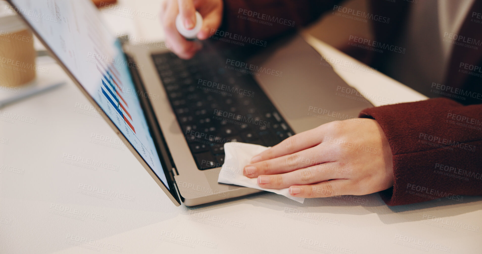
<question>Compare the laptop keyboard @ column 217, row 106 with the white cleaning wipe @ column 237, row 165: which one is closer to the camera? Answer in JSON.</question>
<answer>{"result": "white cleaning wipe"}</answer>
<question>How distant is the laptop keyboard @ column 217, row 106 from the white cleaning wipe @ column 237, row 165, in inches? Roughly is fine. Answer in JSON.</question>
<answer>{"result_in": 5}</answer>
